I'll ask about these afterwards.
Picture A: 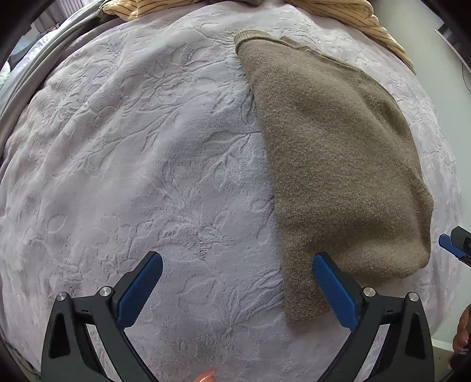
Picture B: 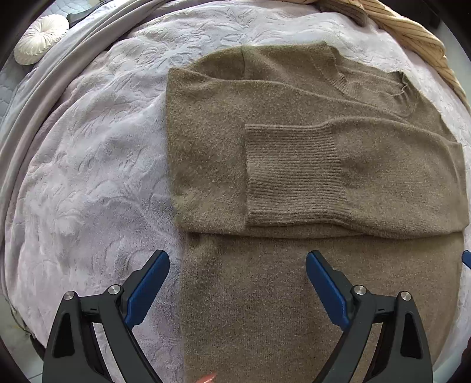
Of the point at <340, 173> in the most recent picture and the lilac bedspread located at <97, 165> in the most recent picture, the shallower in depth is the point at <340, 173> in the most recent picture.
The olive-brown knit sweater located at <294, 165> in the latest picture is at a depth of 5.4 inches.
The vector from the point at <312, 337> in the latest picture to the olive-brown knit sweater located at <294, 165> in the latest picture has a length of 5.7 inches.
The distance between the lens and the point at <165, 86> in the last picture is 6.5 inches.
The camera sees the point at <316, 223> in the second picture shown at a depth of 5.1 inches.
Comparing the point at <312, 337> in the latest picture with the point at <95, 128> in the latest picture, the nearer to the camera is the point at <312, 337> in the latest picture.
